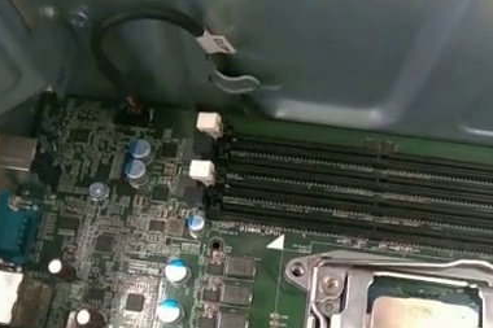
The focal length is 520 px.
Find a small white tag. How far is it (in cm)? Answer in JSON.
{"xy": [214, 43], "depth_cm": 17.7}
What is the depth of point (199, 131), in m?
0.199
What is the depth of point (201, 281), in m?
0.194
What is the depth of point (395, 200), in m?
0.203
